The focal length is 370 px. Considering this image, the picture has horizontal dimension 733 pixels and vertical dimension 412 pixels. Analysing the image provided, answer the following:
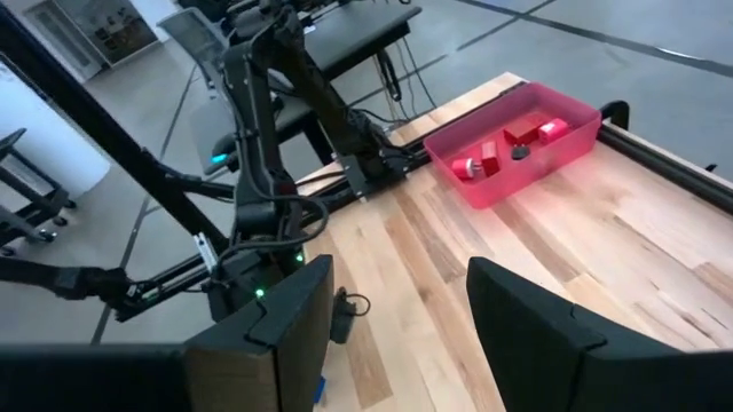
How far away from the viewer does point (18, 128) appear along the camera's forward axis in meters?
3.398

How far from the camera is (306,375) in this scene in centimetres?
7.7

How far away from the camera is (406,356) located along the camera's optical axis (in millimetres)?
507

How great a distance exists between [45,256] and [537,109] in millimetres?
4161

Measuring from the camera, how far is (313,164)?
2557 millimetres

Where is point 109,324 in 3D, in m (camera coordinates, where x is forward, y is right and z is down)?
(2.217, -1.549, 0.707)

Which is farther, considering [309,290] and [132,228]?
[132,228]

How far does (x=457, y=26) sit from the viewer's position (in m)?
3.313

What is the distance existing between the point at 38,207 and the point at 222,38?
243.3 cm

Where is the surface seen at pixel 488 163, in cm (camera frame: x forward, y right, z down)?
(66.7, 22.0, -8.0)

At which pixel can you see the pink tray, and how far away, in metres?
(573,137), 0.602 metres

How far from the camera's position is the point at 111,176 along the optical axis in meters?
4.124

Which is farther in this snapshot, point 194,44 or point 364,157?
point 194,44

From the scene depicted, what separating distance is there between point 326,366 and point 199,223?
0.380 m

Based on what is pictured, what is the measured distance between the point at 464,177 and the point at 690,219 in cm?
33.1

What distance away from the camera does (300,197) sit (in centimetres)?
44.9

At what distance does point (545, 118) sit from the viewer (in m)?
0.713
